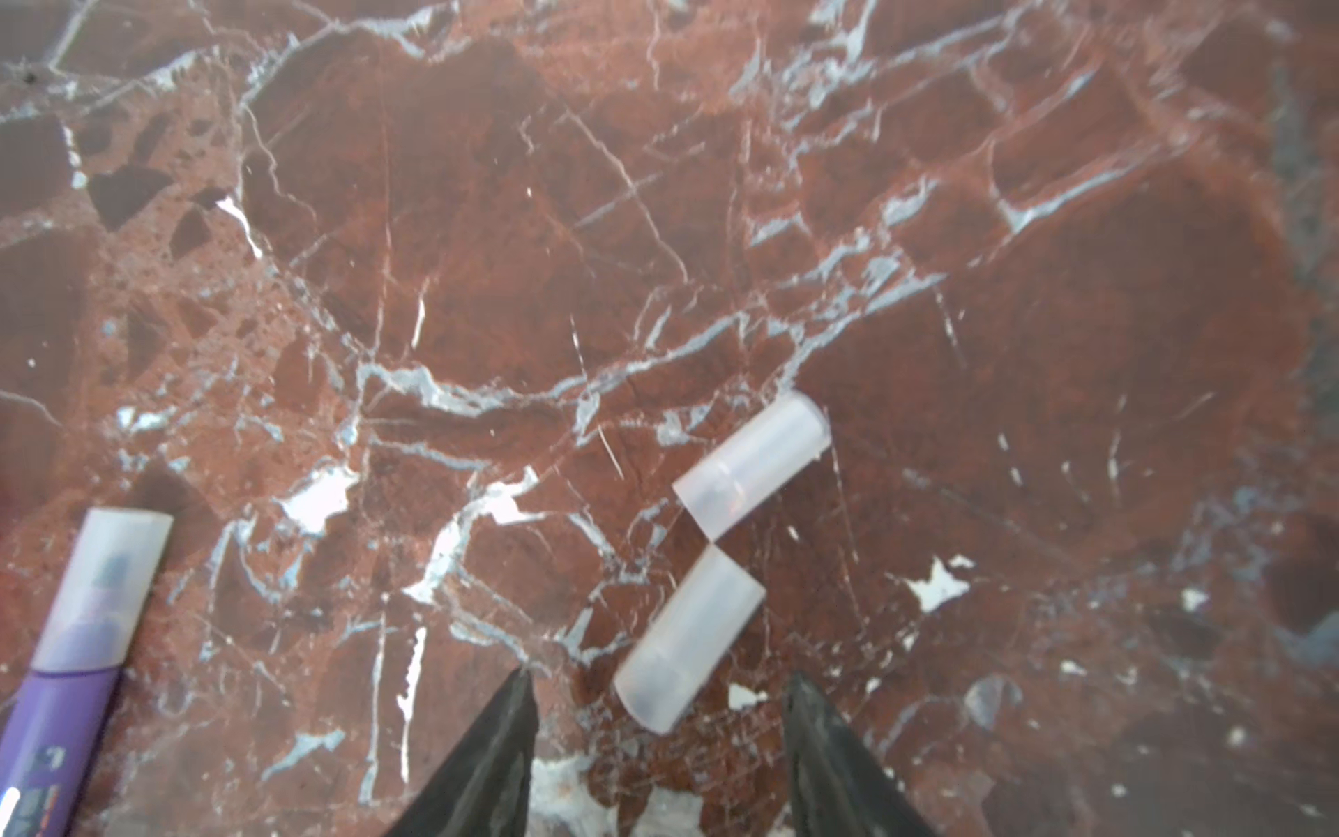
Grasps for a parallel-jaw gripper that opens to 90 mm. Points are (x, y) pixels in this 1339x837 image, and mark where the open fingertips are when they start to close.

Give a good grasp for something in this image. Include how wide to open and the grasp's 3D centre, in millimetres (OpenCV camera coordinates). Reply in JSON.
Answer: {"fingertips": [[702, 402], [801, 537]], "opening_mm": 38, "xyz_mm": [23, 10, 114]}

